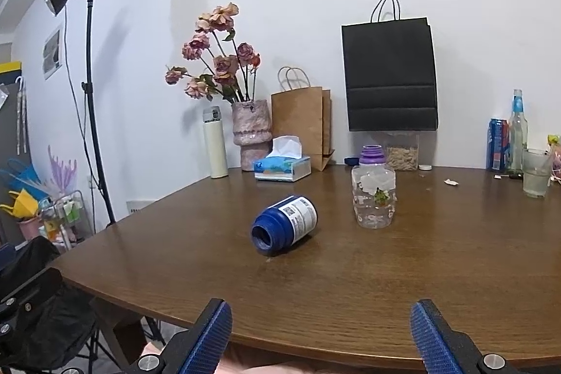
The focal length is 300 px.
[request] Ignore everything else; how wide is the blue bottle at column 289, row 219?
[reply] 6.1 centimeters.
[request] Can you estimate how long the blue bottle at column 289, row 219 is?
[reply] 10.3 centimeters.
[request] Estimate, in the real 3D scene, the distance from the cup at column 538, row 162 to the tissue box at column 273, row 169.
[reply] 68.3 centimeters.
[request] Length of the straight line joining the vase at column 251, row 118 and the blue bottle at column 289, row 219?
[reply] 62.4 centimeters.
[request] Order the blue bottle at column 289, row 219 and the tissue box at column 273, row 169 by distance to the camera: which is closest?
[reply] The blue bottle.
